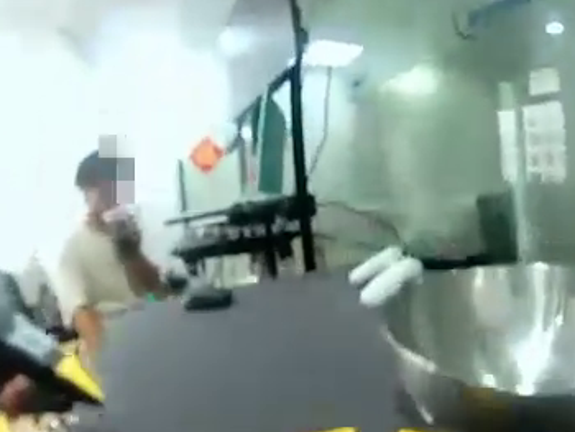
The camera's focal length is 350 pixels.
(1) Pick the farther one: the spot at [444, 284] or the spot at [414, 4].
Solution: It would be the spot at [414, 4].
(2) Compute the depth of the spot at [447, 23] in camera coordinates.
Solution: Close to 64.6 cm.
(3) Which sits in front relative to the camera, the spot at [181, 112] or the spot at [227, 353]?
Solution: Should be the spot at [227, 353].
(4) Which of the two, the spot at [378, 32] or the spot at [115, 418], is further from the camera?
Solution: The farther one is the spot at [378, 32].
